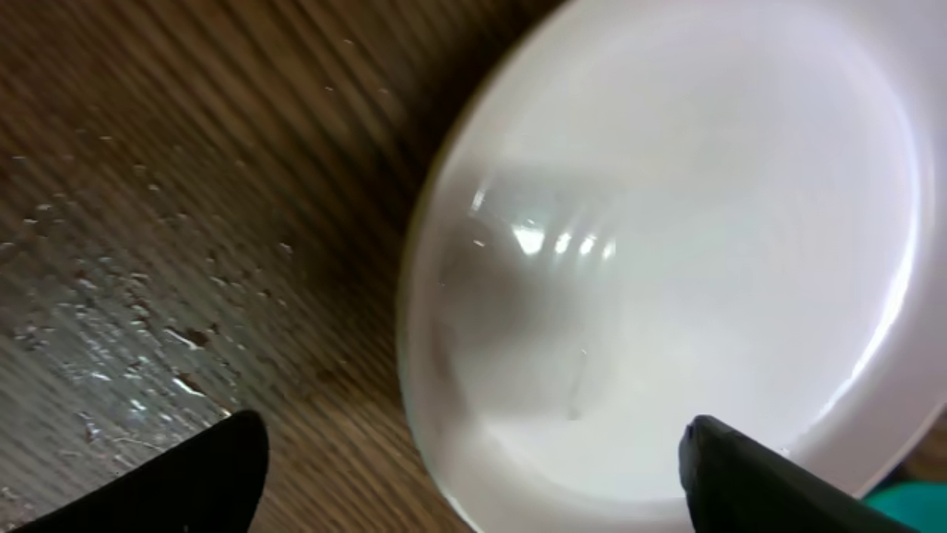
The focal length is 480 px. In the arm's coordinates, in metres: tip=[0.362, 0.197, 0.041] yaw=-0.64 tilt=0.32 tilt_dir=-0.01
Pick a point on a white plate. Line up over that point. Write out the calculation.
White plate: pixel (678, 246)
Spot straight below the gripper: (436, 355)
Gap right in the picture ≈ 0.081 m
Gap up in the picture ≈ 0.024 m
Picture right, in the arm's axes = (cos(yaw), sin(yaw)) = (cos(-0.64), sin(-0.64)) = (0.802, -0.597)
Picture up, in the arm's axes = (-sin(yaw), cos(yaw)) = (0.597, 0.802)
Move = gap right * picture right + gap up * picture up = 0.081 * (0.802, -0.597) + 0.024 * (0.597, 0.802) = (0.079, -0.029) m
New position = tip + move = (0.362, 0.197) + (0.079, -0.029) = (0.441, 0.168) m
Length of the move = sqrt(0.079^2 + (-0.029)^2) = 0.084 m
Lined up to begin with (within 0.02 m)? 0.084 >= 0.02, so no
